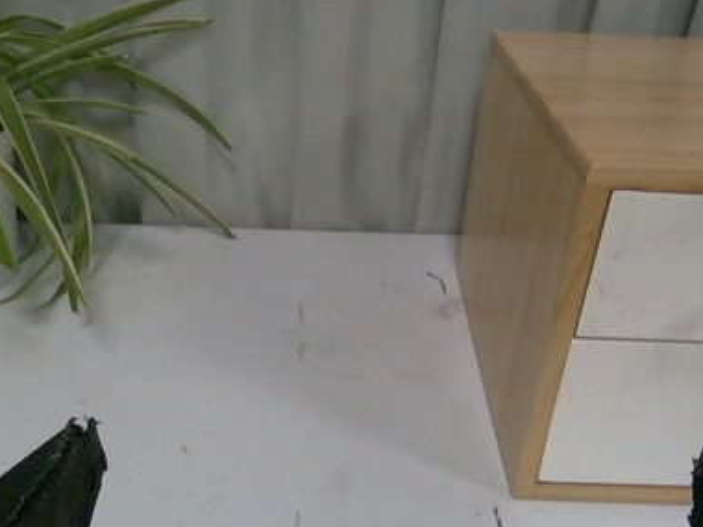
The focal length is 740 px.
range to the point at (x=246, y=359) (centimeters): 53.9
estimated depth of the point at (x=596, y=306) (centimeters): 36.4
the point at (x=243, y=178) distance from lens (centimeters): 68.8
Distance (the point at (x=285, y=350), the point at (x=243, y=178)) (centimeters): 20.6
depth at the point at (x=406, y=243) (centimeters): 70.6
